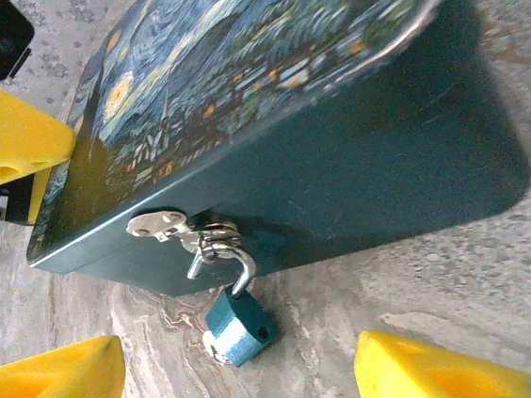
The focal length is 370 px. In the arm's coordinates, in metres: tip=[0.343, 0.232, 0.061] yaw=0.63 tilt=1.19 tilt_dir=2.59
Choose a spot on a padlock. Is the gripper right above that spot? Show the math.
Padlock: pixel (241, 328)
Going straight down, the gripper lands at: (334, 373)
Error right in the picture ≈ -0.023 m
Error up in the picture ≈ 0.016 m
Picture right, in the arm's axes = (cos(yaw), sin(yaw)) = (cos(0.63), sin(0.63)) = (0.808, 0.589)
Picture up, in the arm's axes = (-sin(yaw), cos(yaw)) = (-0.589, 0.808)
Move = error right × picture right + error up × picture up = -0.023 × (0.808, 0.589) + 0.016 × (-0.589, 0.808) = (-0.028, -0.001) m
Target = tip + move = (0.343, 0.232) + (-0.028, -0.001) = (0.315, 0.231) m
Distance to move = √((-0.028)² + (-0.001)²) = 0.028 m
Lined up (within 0.02 m)? 0.028 ≥ 0.02, so no
